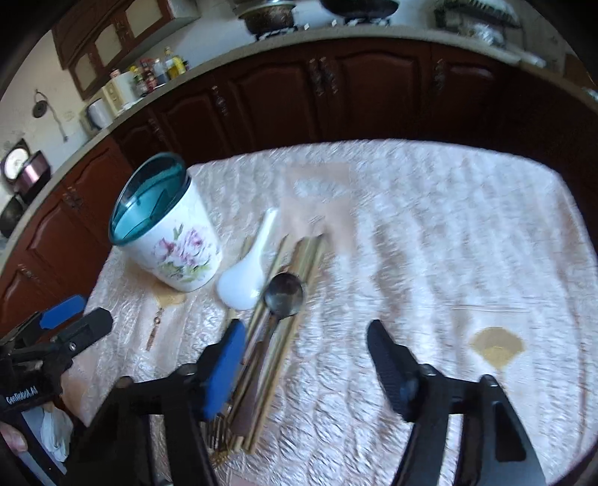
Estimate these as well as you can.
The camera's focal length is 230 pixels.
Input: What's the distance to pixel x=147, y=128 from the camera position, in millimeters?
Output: I'd say 819 mm.
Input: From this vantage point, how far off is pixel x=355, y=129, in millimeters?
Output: I'd estimate 760 mm.
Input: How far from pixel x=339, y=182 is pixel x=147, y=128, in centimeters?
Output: Roughly 114.6 cm.
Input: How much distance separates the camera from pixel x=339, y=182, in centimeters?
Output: 29.1 cm.
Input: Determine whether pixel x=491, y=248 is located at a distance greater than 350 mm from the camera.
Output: No.
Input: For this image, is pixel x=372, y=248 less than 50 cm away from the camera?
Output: Yes.
